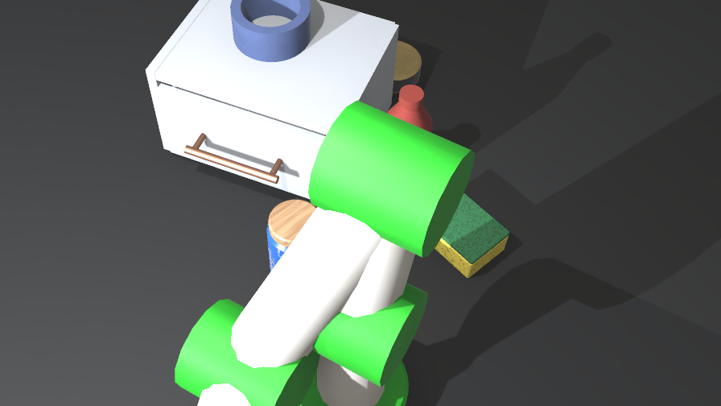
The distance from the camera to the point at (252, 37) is 1046mm.
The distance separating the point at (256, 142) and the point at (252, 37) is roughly 131mm.
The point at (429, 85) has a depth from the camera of 1274mm.
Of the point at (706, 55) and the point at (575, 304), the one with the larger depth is the point at (706, 55).
